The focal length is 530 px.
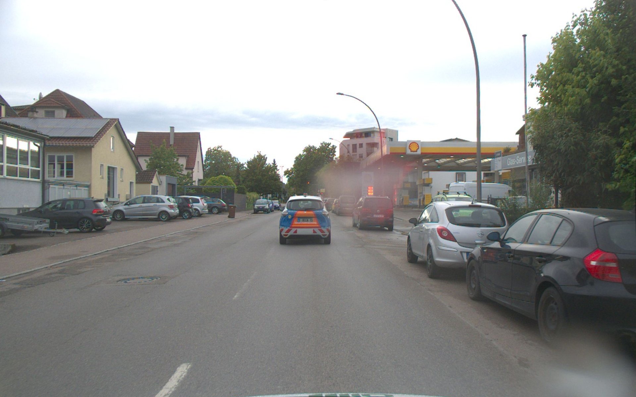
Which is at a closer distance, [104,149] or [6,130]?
[6,130]

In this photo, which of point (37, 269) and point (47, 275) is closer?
point (47, 275)

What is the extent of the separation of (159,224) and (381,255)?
65.0 feet

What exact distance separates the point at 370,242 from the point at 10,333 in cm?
1322

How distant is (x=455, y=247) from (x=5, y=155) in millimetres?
22105

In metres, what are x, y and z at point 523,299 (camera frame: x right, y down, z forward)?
(2.38, 1.17, 6.34)

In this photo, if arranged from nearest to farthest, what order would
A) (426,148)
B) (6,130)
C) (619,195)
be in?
(619,195)
(6,130)
(426,148)

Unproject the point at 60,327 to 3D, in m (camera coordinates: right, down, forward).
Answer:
(-3.20, 1.54, 6.51)

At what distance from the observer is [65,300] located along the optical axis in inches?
330

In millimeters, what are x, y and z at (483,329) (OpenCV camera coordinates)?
(1876, 1491, 6250)

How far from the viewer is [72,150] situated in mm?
32902

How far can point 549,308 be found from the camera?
5.77 m

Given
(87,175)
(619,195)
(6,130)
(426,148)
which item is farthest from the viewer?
(426,148)

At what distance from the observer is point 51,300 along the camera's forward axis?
833cm

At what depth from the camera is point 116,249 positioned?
16896mm

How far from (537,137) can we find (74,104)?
52916 millimetres

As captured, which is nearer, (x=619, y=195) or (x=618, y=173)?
(x=618, y=173)

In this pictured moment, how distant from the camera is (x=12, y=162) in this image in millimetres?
27421

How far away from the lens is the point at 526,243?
652cm

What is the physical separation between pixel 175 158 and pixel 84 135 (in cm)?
2854

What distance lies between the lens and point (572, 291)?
5.22 m

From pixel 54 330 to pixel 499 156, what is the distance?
40.3 m

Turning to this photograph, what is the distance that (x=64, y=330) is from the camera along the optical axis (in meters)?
6.43
